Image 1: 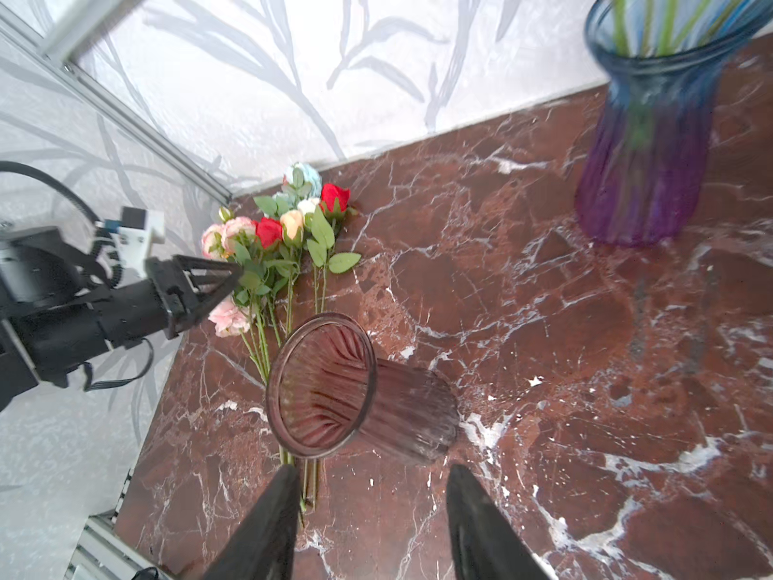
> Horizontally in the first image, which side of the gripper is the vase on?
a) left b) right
b)
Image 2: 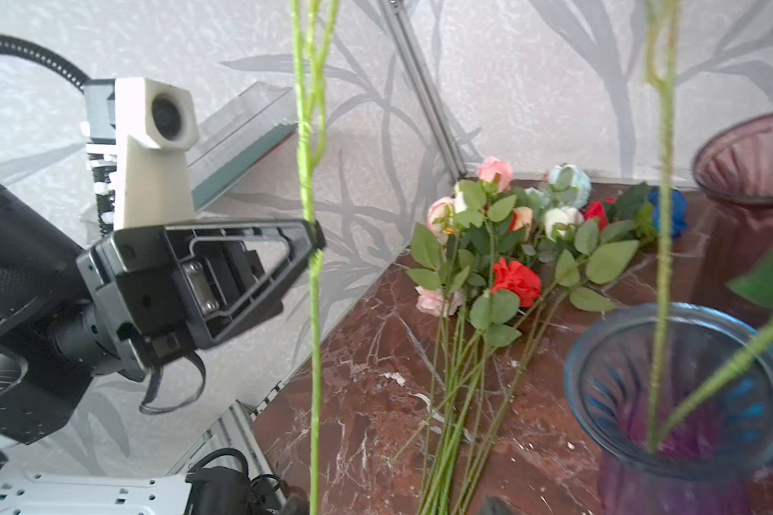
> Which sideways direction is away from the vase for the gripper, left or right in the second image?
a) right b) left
b)
